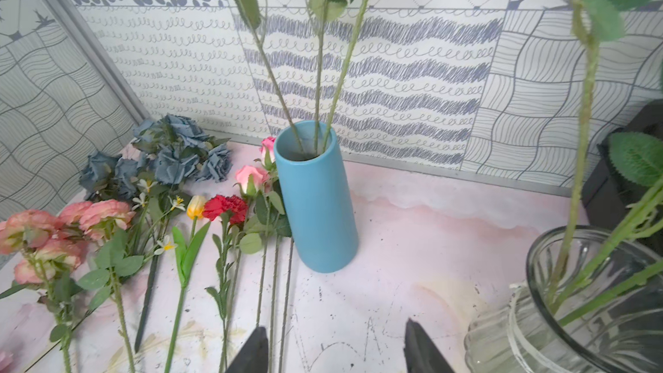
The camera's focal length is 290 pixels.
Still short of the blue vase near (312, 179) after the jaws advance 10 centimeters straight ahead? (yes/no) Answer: Yes.
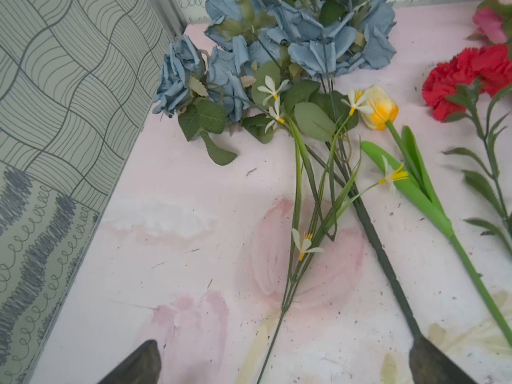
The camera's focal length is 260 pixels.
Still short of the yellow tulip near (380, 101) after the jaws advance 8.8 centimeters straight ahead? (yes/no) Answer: Yes.
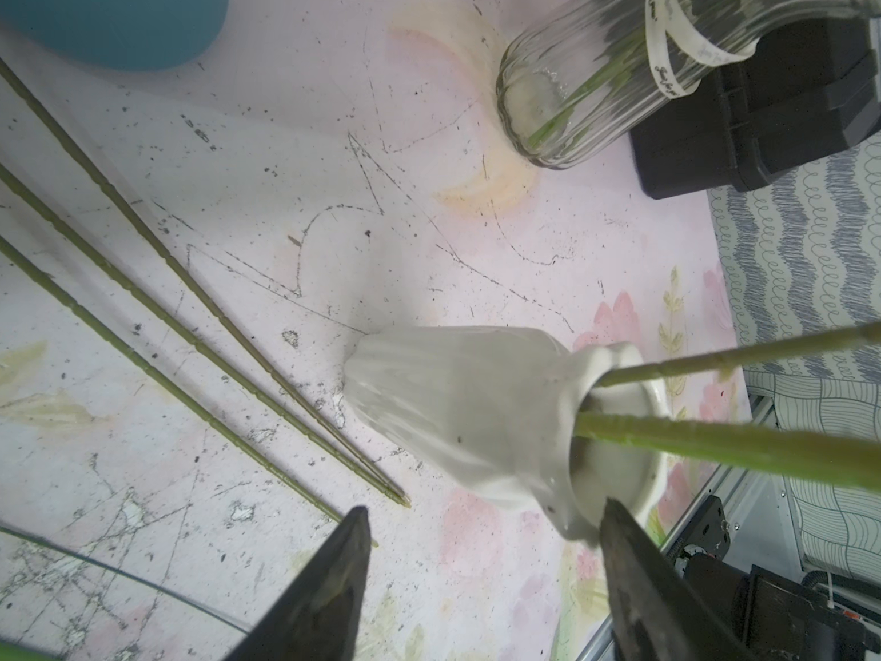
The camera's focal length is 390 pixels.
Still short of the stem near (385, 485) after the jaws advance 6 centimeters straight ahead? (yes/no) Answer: Yes.
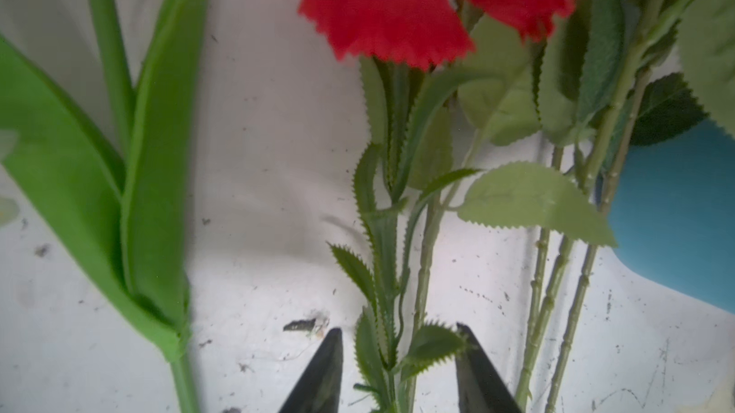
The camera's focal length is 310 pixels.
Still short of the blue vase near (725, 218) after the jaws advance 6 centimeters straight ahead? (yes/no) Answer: No.
